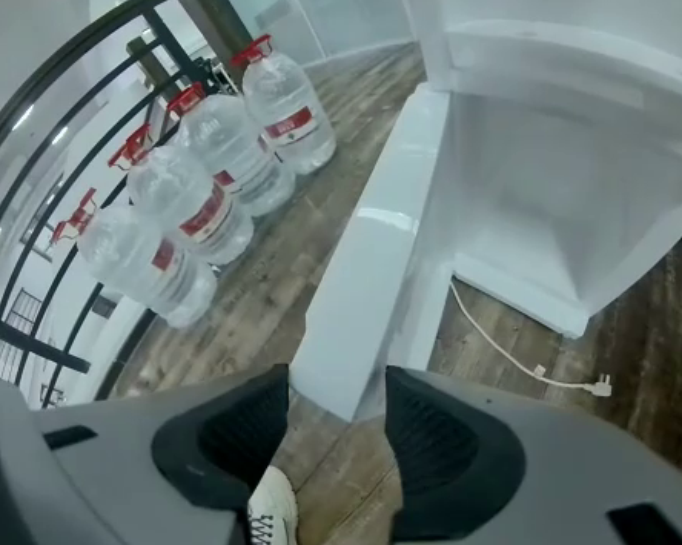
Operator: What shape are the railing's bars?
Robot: Long and thin
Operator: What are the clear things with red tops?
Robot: Large plastic bottles
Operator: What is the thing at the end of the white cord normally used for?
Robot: It plugs into a socket to supply electricity.
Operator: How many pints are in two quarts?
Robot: Four pints
Operator: Which of the surface at 129,350 and the spot near 367,260 is the camera farther from?
Robot: The surface at 129,350
Operator: Determine whether the surface at 157,369 is positioned farther from the camera than the surface at 475,263. (Y/N)
Robot: Y
Operator: please estimate depth for the surface at 151,209
Robot: About 549 mm
